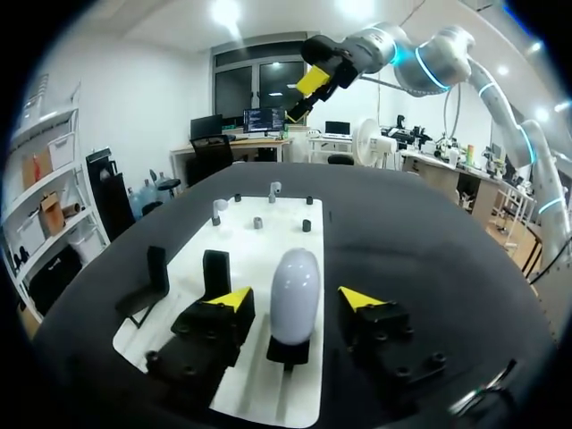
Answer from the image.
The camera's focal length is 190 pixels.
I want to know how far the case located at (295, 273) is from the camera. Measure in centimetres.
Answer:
Looks like 8.3 centimetres.
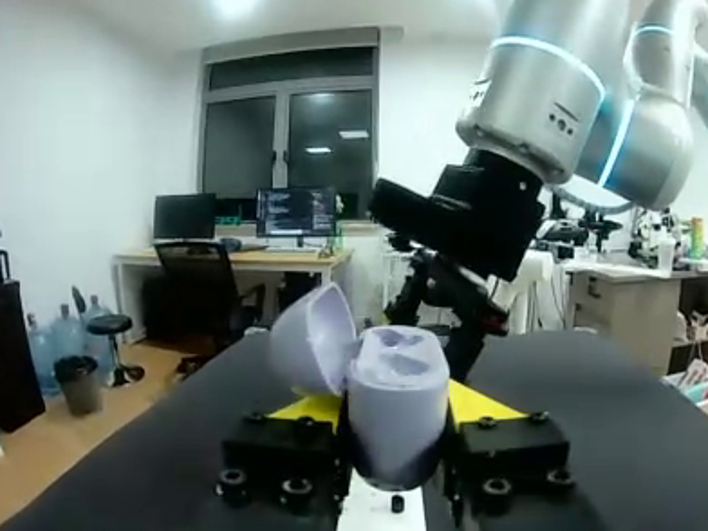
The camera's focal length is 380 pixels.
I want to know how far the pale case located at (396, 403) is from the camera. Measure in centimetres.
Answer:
Looks like 8.6 centimetres.
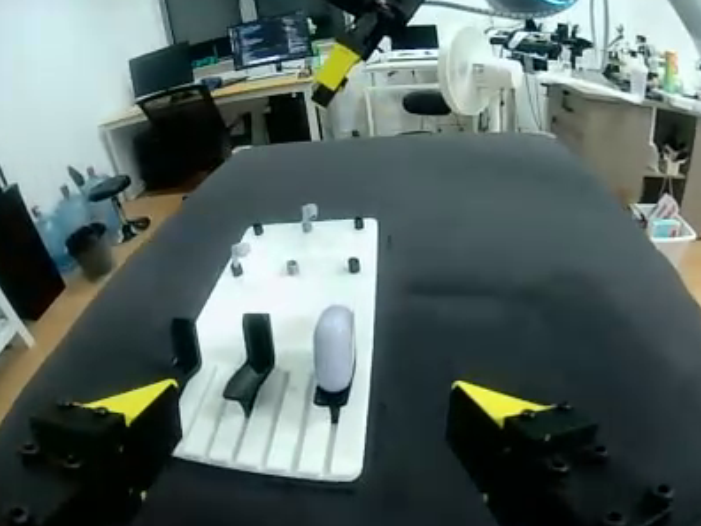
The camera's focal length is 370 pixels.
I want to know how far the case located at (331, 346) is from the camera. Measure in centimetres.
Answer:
Looks like 21.2 centimetres.
